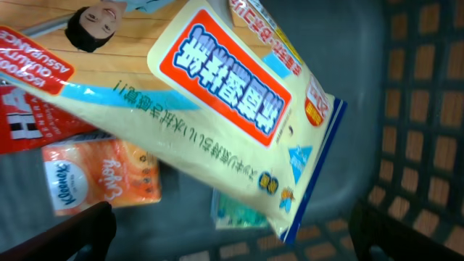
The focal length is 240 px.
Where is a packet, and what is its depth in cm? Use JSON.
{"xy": [100, 170], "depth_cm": 16.9}
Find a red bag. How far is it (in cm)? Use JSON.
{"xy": [36, 124], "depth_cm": 15.3}
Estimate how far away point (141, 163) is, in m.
0.17
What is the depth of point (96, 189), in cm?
17.1
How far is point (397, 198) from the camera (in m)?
0.22
